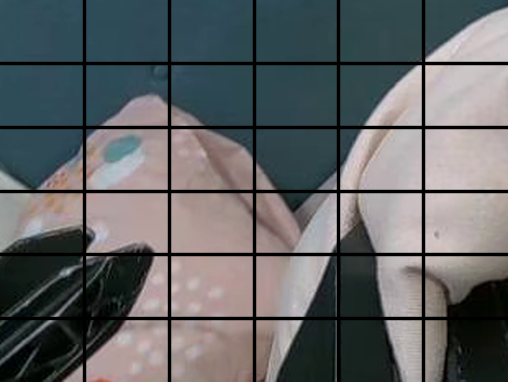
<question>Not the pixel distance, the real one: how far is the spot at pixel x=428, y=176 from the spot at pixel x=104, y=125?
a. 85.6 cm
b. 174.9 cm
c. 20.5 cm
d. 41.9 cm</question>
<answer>a.</answer>
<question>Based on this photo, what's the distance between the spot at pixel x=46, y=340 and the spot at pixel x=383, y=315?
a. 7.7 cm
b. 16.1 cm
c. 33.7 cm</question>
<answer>b.</answer>
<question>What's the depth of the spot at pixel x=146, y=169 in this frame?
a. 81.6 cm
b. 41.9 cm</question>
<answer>a.</answer>
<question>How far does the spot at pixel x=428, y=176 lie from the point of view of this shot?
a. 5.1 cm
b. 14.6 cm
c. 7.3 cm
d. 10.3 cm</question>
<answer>c.</answer>
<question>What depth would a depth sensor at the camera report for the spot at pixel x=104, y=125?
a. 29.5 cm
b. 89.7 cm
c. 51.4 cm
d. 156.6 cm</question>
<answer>b.</answer>
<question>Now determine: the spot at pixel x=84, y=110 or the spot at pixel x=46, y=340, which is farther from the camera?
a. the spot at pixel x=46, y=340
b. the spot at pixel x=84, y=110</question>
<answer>b.</answer>
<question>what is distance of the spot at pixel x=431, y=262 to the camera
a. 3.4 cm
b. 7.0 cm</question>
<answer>b.</answer>
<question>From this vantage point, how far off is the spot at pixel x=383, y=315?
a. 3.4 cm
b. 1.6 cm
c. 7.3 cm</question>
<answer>c.</answer>
